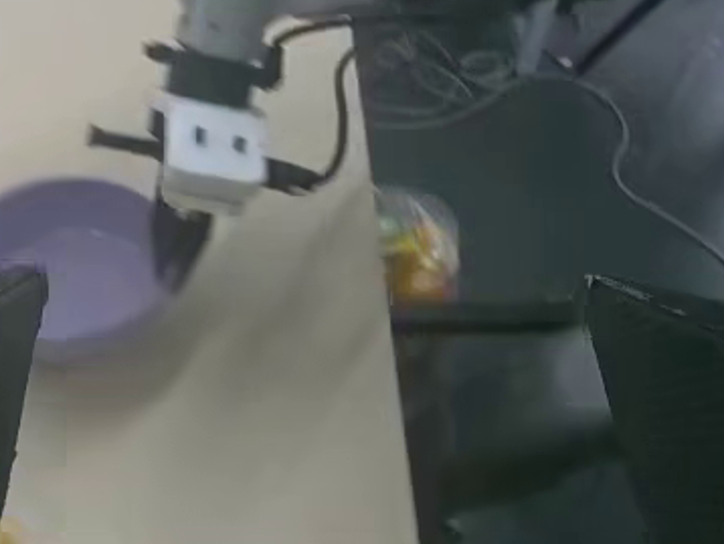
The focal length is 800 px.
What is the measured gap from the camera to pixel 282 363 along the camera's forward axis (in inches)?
17.02

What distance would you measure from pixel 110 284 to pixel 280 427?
0.119 metres

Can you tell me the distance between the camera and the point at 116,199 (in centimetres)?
43.8

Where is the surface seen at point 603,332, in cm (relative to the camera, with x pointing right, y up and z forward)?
(3.0, -0.7, 10.3)

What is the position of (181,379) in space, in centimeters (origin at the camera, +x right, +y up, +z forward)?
(-9.6, -5.7, 41.7)

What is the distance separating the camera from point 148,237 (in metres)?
0.439

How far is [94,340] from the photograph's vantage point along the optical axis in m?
0.395

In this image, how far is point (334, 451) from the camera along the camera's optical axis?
0.403 meters

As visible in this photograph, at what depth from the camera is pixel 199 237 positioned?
0.395 meters

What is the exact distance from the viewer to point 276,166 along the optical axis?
15.39 inches

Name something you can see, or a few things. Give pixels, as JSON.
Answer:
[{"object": "bowl", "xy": [51, 280]}]

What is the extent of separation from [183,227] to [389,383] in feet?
0.453

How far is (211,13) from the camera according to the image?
14.31 inches

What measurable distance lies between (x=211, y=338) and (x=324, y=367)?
0.064 metres
